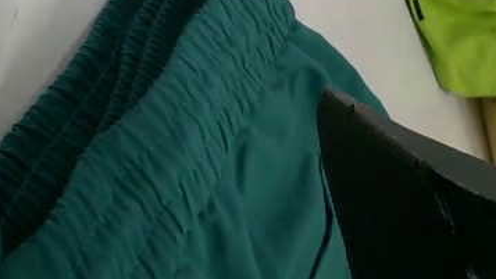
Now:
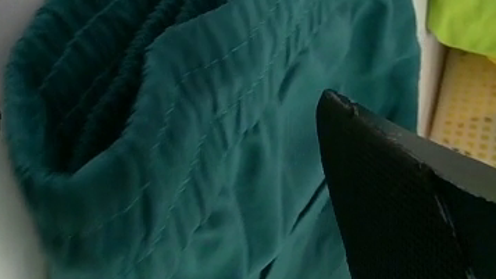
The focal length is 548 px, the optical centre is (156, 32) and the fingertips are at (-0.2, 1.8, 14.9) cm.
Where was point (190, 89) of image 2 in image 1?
[126, 184]
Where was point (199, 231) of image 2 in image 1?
out of view
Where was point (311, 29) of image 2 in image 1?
[243, 109]
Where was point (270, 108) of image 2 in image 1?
[221, 187]
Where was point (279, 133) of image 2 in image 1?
[239, 208]
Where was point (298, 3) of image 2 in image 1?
[214, 90]
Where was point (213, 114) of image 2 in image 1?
[158, 203]
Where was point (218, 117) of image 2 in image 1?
[165, 204]
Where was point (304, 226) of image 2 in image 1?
out of view
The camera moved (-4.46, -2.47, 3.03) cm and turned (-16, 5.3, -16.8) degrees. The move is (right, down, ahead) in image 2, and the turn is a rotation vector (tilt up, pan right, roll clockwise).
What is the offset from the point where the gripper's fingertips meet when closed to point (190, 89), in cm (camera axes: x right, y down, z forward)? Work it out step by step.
Match in image 1: (126, 184)
Lens distortion: small
Without the rotation = (126, 184) rotated by (16, -5.3, 16.8) degrees = (57, 8)
Parallax in x = 57 - 190 = -133 px
Pixels from centre = 57 - 156 = -99 px
Depth = (focal length * move right - pixels from centre * move ahead) / parallax = (548 * (-4.46) - (-99) * 3.03) / (-133) = (-2444.08 - (-299.97)) / (-133) = -2144.11 / (-133) = 16.1 cm
Right of the camera = (x - centre x) * depth / focal length = (190 - 156) * 16.1 / 548 = 1.0 cm
Down from the camera = (y - centre y) * depth / focal length = (89 - 32) * 16.1 / 548 = 1.7 cm
From the fingertips = (right, down, depth) - fingertips = (1.0, 1.7, 16.1) - (-0.2, 1.8, 14.9) = (1.2, -0.1, 1.2) cm
Between the fingers? maybe
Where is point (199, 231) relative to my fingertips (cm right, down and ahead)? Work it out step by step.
Match in image 1: out of view, so can't triangulate
Depth ~ 15.5 cm
Right of the camera = (x - centre x) * depth / focal length = (199 - 156) * 15.5 / 548 = 1.2 cm
Down from the camera = (y - centre y) * depth / focal length = (231 - 32) * 15.5 / 548 = 5.6 cm
From the fingertips = (right, down, depth) - fingertips = (1.2, 5.6, 15.5) - (-0.2, 1.8, 14.9) = (1.4, 3.8, 0.6) cm
Between the fingers? no
